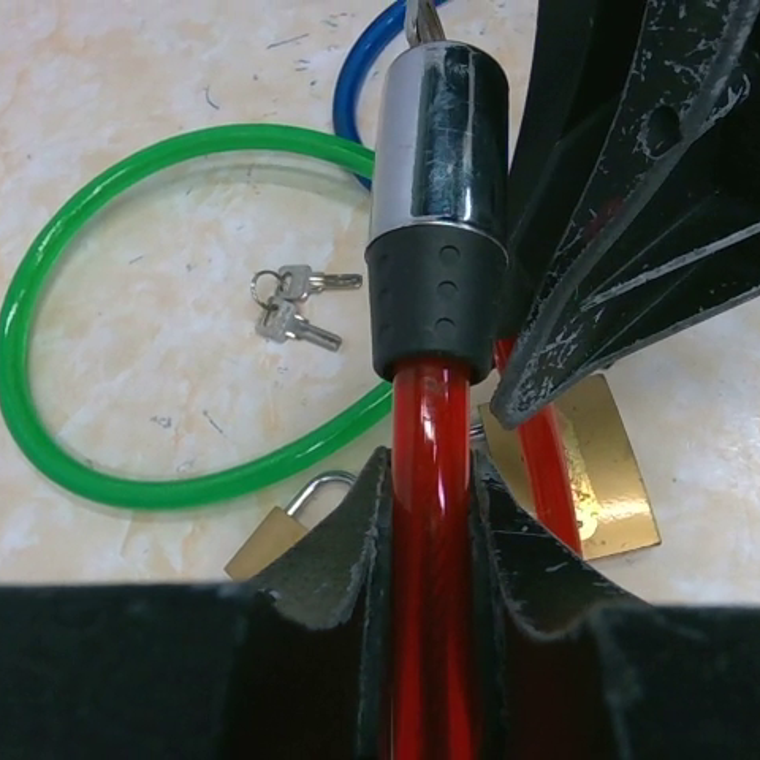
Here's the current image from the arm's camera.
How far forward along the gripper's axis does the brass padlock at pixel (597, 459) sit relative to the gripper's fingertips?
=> 5.5 centimetres.
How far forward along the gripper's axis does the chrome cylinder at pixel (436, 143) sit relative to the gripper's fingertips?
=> 2.4 centimetres.
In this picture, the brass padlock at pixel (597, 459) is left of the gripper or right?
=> Right.
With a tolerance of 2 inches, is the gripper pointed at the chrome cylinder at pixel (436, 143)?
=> No.
